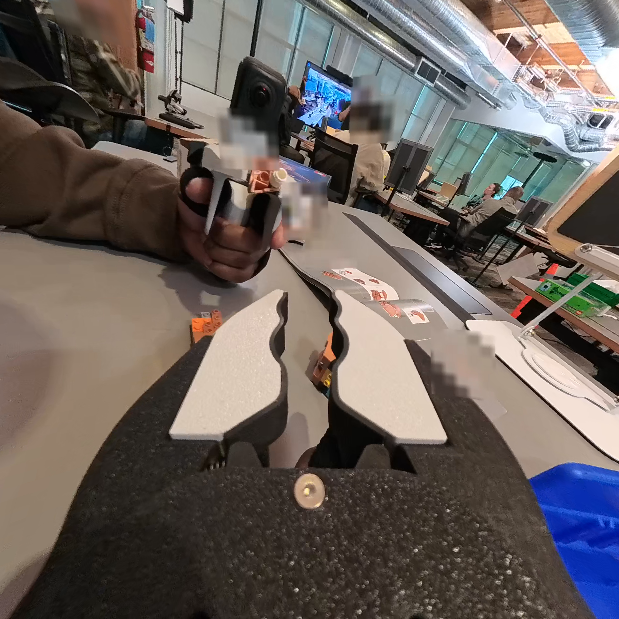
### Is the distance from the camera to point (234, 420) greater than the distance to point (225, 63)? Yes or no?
No.

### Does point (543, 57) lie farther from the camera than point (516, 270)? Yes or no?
Yes.

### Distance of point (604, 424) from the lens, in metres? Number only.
0.32

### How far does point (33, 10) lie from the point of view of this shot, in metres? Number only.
1.19

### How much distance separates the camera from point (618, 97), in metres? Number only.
3.35

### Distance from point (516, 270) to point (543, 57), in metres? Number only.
3.77

